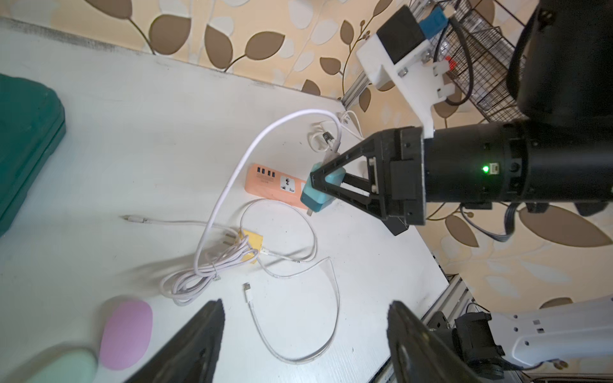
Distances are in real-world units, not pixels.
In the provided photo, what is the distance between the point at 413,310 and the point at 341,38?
28.99 inches

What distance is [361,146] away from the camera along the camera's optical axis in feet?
0.594

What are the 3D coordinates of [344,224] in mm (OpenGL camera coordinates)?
(95, -76, -513)

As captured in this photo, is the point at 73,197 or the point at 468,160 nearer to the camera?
the point at 468,160

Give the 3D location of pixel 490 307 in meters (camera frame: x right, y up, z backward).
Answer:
(0.543, -0.319, -0.626)

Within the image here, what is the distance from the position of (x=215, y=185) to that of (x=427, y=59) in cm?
34.7

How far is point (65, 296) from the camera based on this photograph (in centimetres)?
22.8

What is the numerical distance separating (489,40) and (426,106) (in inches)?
23.04

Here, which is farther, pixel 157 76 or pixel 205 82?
pixel 205 82

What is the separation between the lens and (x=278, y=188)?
418 millimetres

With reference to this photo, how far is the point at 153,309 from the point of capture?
259mm

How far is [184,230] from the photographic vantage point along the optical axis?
1.051 ft

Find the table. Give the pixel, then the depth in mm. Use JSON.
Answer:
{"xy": [133, 132], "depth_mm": 353}

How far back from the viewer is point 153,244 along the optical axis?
0.957 feet

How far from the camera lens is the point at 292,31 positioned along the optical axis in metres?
0.582

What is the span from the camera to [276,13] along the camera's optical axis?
0.529 meters

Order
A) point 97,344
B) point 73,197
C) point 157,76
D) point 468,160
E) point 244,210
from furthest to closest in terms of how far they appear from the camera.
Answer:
point 157,76
point 244,210
point 73,197
point 97,344
point 468,160

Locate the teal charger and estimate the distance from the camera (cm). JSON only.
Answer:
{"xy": [314, 199], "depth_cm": 23.2}

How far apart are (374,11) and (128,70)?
66.0cm
